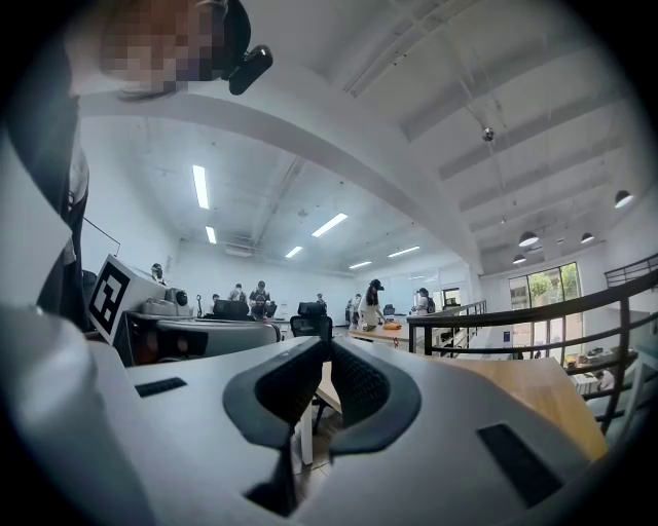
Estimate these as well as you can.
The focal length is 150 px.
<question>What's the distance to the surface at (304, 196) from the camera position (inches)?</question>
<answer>approximately 145.1 in</answer>
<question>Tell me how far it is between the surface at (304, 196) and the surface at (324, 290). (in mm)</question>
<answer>approximately 4278 mm</answer>
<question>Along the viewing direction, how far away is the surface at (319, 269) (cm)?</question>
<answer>approximately 695.7 cm</answer>
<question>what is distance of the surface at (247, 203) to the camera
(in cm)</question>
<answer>approximately 360.0 cm</answer>
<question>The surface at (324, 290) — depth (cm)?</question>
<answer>approximately 678.8 cm</answer>
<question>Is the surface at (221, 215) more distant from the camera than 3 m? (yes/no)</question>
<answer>yes</answer>
